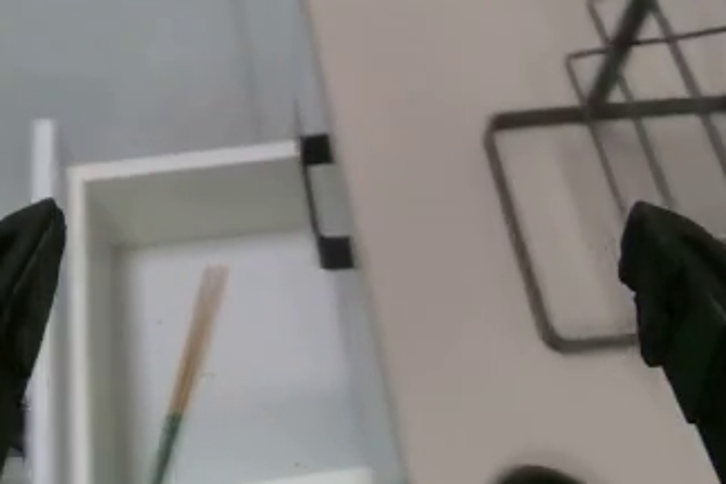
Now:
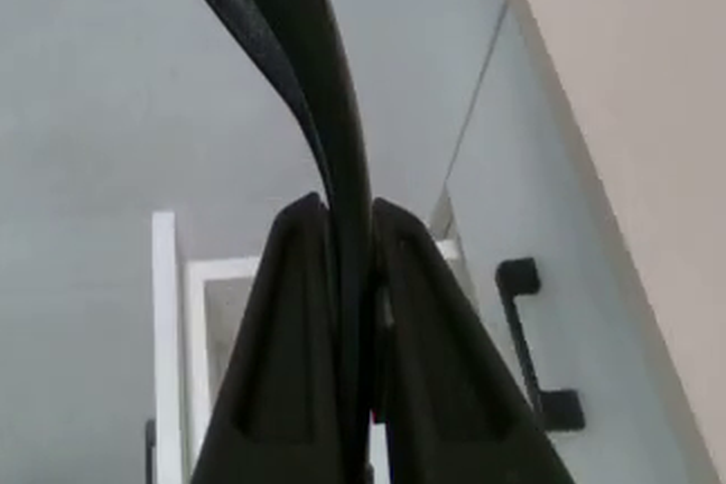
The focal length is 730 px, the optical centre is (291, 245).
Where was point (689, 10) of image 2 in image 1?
out of view
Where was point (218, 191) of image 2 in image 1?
[144, 128]
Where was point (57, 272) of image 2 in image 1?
out of view
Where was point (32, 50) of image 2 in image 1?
out of view
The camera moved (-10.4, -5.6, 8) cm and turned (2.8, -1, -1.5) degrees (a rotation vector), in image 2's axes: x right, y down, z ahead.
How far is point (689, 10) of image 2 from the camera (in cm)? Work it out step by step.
In image 1: out of view, so can't triangulate
Depth ≈ 34.6 cm
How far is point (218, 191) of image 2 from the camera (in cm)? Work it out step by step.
In image 1: (144, 128)
Lens distortion: small
With the camera's turn undone = (144, 128) rotated by (-2.8, 1, 1.5) degrees = (161, 161)
Disparity in x = 161 − 218 = -57 px
Pixels from centre = 161 − 291 = -130 px
Depth = (focal length × move right − pixels from centre × move ahead) ÷ disparity = (730 × (-10.4) − (-130) × 8) ÷ (-57) = (-7592 − (-1040)) ÷ (-57) = -6552 ÷ (-57) = 114.9 cm
